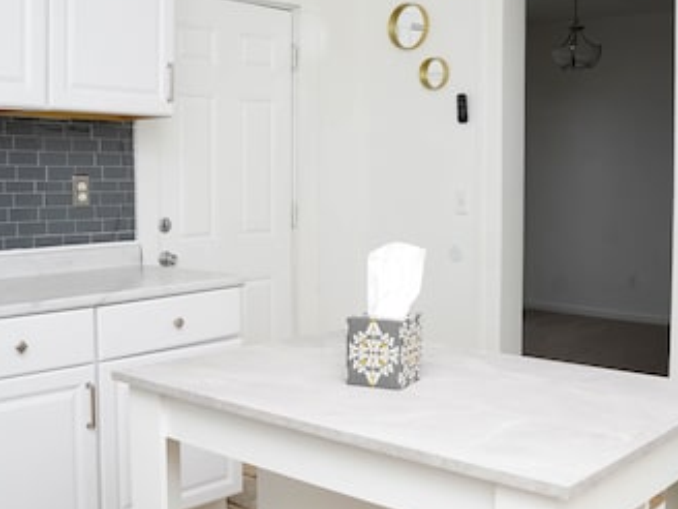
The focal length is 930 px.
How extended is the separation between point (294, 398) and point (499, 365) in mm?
568

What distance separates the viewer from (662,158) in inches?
303

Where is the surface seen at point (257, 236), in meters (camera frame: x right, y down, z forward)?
(-0.40, -0.09, 4.59)

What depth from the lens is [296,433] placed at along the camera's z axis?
1859mm

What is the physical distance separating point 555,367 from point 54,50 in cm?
207

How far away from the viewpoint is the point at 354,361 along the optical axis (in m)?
2.03

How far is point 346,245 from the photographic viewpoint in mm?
5028

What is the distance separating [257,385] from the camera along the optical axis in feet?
6.72

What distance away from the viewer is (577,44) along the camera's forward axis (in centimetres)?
776

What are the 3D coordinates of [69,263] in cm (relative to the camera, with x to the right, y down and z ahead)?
(-108, 4, 379)

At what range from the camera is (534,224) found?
8.69 m

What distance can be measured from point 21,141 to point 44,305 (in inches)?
36.1

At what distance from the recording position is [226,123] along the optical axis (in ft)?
14.4

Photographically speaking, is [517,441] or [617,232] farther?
[617,232]

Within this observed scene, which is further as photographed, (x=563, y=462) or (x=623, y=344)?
(x=623, y=344)

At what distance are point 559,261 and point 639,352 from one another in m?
2.05

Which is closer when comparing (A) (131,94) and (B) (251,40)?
(A) (131,94)

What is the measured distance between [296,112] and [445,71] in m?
0.79

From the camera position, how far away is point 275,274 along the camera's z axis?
4.70m

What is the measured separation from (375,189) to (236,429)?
319cm

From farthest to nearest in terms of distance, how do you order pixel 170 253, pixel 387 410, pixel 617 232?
pixel 617 232, pixel 170 253, pixel 387 410

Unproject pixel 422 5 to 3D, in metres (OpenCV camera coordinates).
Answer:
(0.43, -1.29, 4.78)

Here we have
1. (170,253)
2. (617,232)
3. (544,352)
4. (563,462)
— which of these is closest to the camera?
(563,462)
